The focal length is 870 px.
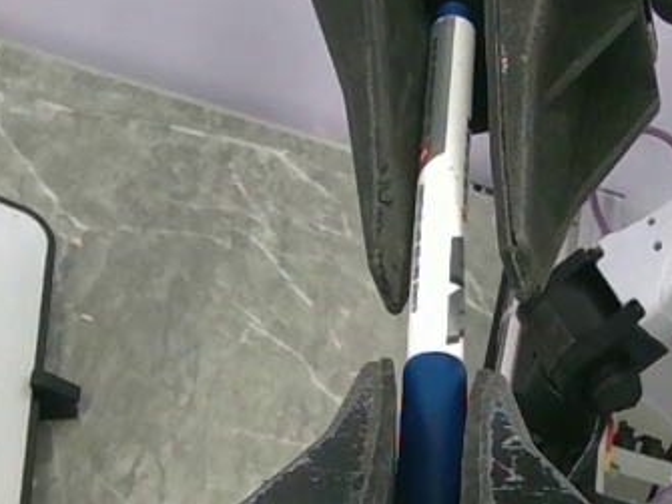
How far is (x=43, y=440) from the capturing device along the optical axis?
563mm

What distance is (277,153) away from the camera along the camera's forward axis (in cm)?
79.1

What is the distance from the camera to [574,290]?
1.700 ft

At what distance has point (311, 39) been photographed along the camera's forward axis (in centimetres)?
79.7

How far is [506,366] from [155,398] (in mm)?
254

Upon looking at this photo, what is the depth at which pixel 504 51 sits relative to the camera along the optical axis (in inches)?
6.26

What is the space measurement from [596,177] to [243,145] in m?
0.628

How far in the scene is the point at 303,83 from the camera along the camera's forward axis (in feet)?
2.722

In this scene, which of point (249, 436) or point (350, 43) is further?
point (249, 436)

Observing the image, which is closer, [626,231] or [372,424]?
[372,424]

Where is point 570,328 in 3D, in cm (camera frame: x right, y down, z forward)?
(14.4, 4.6, 51.3)

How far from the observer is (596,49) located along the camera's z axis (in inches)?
7.22

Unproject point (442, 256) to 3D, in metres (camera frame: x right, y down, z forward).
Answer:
(0.020, 0.001, 0.156)

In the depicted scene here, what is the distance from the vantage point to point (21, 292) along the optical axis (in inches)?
23.35

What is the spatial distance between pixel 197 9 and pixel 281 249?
25.2cm

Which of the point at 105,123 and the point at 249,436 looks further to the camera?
the point at 105,123

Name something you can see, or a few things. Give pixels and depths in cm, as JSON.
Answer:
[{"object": "barrel", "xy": [442, 201], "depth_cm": 16.3}]

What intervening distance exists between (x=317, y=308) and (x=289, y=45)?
0.269 m
